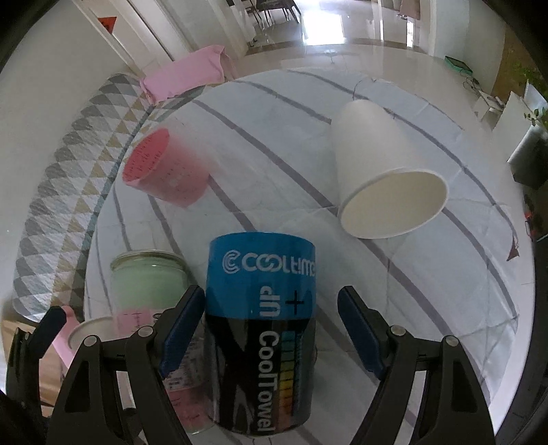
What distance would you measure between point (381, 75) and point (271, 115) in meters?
1.710

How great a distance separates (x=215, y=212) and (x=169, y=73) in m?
1.304

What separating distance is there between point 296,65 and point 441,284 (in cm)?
205.5

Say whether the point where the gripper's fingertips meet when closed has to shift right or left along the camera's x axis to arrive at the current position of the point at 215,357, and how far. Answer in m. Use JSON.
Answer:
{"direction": "left", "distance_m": 0.027}

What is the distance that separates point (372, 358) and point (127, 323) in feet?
0.450

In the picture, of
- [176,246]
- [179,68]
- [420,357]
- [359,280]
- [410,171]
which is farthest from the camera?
[179,68]

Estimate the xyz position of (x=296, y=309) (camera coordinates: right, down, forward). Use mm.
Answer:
(12, 35, 93)

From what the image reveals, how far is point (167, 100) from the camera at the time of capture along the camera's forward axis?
3.289 ft

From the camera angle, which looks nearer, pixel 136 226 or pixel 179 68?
pixel 136 226

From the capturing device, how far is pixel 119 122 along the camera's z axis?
0.875 m

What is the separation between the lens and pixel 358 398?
102mm

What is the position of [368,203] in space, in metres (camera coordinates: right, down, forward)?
(0.052, -0.017, 0.103)

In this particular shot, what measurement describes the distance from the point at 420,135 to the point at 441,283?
138mm

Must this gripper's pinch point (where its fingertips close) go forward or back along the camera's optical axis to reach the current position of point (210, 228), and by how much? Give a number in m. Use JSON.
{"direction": "forward", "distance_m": 0.050}

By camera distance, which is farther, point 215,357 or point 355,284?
point 355,284

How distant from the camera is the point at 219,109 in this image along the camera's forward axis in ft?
0.784

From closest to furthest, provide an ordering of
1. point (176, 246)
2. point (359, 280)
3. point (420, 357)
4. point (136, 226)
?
1. point (420, 357)
2. point (359, 280)
3. point (176, 246)
4. point (136, 226)

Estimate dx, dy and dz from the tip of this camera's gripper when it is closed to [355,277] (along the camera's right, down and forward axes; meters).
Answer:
(0.056, -0.008, 0.004)

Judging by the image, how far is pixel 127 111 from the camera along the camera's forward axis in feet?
2.977

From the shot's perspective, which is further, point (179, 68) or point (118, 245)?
point (179, 68)

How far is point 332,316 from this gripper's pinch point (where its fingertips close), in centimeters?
4.4

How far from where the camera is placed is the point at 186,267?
0.530ft

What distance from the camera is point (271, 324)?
0.087 metres

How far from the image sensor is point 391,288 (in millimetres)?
123

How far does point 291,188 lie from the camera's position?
16.9cm

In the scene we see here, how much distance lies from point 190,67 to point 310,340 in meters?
1.340

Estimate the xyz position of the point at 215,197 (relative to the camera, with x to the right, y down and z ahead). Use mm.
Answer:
(-50, -34, 189)
